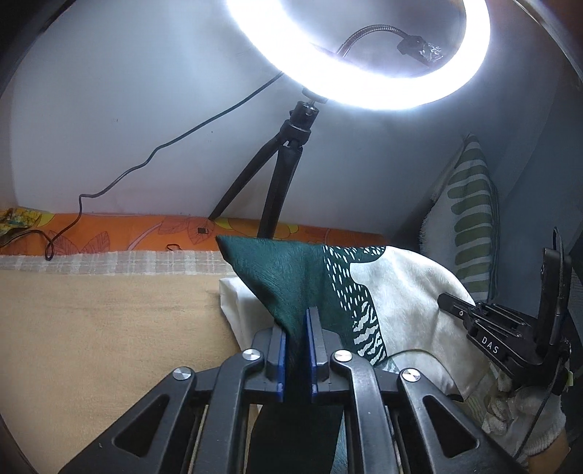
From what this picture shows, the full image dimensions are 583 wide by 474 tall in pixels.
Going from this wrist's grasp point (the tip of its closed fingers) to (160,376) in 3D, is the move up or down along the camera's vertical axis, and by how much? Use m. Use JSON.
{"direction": "down", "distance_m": 0.061}

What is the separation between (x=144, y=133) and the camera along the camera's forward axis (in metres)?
0.179

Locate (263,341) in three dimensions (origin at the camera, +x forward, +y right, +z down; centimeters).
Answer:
(9.0, -1.3, 3.9)

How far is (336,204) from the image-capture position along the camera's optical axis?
0.416 meters

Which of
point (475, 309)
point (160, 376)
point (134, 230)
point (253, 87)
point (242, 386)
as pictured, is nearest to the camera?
point (242, 386)

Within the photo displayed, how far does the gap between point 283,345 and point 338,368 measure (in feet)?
0.085

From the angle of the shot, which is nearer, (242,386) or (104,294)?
(242,386)

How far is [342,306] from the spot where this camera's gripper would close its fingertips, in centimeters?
5.9

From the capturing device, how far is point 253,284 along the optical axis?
0.115 metres

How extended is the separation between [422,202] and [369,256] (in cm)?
45.2

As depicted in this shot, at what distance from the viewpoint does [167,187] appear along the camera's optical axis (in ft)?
0.789

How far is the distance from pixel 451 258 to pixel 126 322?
2.112 ft

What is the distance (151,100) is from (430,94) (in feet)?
0.938

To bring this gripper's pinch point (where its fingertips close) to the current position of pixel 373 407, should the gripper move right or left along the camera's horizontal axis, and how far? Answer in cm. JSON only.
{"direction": "right", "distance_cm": 2.3}

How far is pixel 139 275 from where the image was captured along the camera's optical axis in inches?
7.24

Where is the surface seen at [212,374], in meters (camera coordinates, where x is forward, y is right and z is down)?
(0.069, -0.029, 0.045)

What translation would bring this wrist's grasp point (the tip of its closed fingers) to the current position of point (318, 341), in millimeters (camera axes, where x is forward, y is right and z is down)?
(-44, 10, 2)

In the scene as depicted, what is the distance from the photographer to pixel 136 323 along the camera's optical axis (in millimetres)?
150

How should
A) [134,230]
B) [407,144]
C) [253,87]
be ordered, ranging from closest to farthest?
1. [253,87]
2. [134,230]
3. [407,144]

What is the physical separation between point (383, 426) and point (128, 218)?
0.316 meters

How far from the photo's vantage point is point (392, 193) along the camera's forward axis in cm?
46.1

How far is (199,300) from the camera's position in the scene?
0.647 ft

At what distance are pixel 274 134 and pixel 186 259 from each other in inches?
6.92

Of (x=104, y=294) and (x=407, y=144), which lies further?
(x=407, y=144)

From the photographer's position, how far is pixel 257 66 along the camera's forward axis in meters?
0.171

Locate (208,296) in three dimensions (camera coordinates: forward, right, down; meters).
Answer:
(0.205, -0.083, 0.044)

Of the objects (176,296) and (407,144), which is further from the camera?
(407,144)
